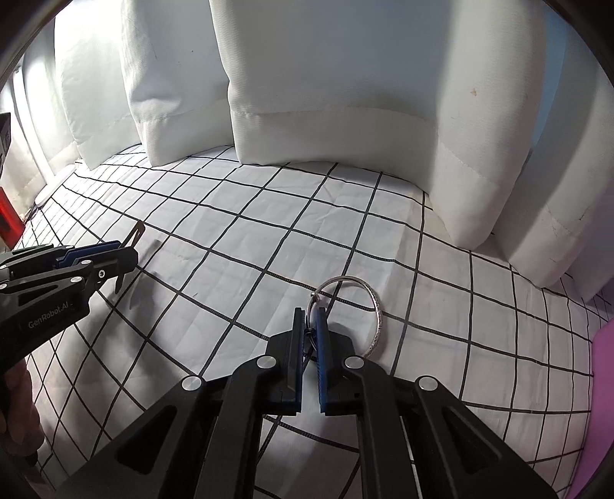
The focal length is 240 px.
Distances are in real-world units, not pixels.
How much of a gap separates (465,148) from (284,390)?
0.539 ft

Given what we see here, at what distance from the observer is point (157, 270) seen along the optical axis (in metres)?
0.149

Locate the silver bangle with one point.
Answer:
[377,306]

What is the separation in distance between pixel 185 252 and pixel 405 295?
15.4 cm

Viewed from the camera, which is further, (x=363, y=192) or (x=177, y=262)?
(x=363, y=192)

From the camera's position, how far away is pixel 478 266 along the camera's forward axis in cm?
14.8

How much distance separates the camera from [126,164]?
0.267m

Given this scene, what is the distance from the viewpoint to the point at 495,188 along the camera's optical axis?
11.3 centimetres

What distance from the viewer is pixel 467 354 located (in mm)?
109

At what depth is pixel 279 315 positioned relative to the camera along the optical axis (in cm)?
13.0

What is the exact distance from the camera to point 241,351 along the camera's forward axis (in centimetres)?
11.6

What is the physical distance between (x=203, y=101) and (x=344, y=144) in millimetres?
174

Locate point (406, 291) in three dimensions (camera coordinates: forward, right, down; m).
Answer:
(0.137, 0.062, 0.020)

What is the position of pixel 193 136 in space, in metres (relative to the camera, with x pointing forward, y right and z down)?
(0.240, -0.140, -0.152)

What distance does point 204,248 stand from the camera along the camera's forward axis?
0.525 ft

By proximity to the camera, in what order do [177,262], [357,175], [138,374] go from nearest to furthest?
[138,374], [177,262], [357,175]

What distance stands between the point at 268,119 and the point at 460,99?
150 millimetres

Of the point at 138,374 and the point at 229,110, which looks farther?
the point at 229,110
